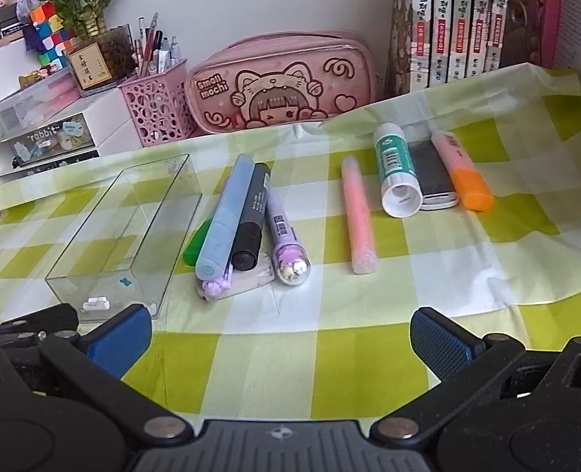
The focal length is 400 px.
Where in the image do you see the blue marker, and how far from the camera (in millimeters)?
(225, 215), 267 millimeters

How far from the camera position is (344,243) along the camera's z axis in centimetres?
27.5

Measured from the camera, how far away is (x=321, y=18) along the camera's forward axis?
0.460 meters

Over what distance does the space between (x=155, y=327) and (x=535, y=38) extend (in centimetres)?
46.0

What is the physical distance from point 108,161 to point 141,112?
10.9cm

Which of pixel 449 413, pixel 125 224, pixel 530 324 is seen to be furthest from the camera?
pixel 125 224

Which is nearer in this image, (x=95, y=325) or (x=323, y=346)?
(x=323, y=346)

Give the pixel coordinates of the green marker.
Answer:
[198,240]

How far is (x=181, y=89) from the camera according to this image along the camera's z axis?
0.508 m

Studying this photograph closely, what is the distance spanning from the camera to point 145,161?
0.433 meters

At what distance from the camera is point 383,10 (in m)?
0.442

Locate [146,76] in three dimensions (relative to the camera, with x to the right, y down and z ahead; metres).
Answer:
(-0.188, -0.209, 0.468)

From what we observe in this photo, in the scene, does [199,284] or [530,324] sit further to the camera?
[199,284]

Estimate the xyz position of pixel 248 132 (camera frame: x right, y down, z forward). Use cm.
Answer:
(-4.5, -11.3, 42.2)

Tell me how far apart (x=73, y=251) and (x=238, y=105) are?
251 millimetres

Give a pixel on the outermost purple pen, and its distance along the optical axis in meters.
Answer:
(286,245), 0.254 meters

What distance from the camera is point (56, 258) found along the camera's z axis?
33.8cm

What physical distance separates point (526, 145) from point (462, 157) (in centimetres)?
7.9

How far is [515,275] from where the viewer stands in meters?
0.210

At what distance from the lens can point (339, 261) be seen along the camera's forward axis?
26.1cm
